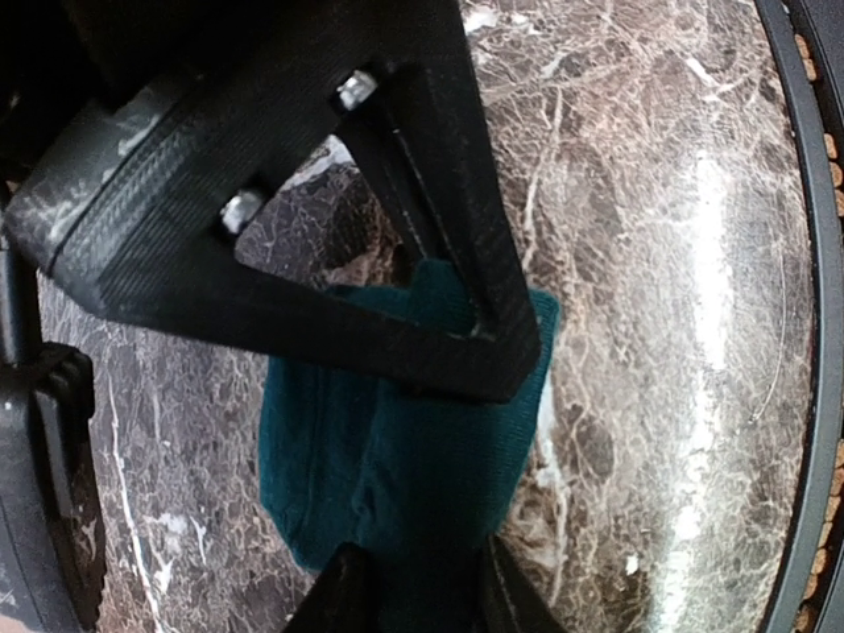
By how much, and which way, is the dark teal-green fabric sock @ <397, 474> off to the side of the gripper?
5 mm left
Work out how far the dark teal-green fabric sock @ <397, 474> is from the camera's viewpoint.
93 mm
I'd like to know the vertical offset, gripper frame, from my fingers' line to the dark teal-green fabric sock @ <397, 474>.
16 mm up
